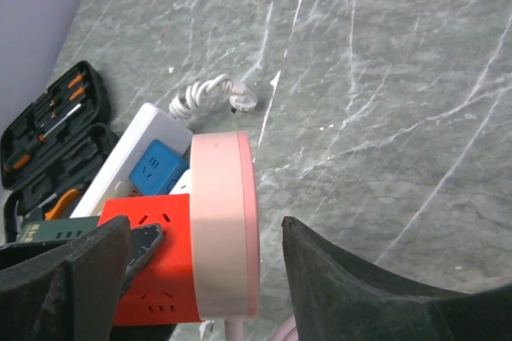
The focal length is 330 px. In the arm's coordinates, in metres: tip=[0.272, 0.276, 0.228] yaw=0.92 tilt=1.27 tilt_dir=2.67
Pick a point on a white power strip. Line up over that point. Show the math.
White power strip: at (154, 125)
Where the gripper would land: (205, 222)
Gap right in the image: about -0.158 m
Gap up in the image: about 0.160 m
Image right, in the arm's axes = (cos(yaw), sin(yaw)) = (cos(0.92), sin(0.92)) = (0.606, 0.796)
Image up, in the arm's axes = (-sin(yaw), cos(yaw)) = (-0.796, 0.606)
Move = gap right * image right + gap up * image up = -0.158 * (0.606, 0.796) + 0.160 * (-0.796, 0.606) = (-0.223, -0.029) m
Target = tip + move = (0.272, 0.276) + (-0.223, -0.029) = (0.049, 0.247) m
Length of the move = sqrt((-0.223)^2 + (-0.029)^2) = 0.225 m
Lined up before moving (within 0.02 m)? 0.225 >= 0.02, so no
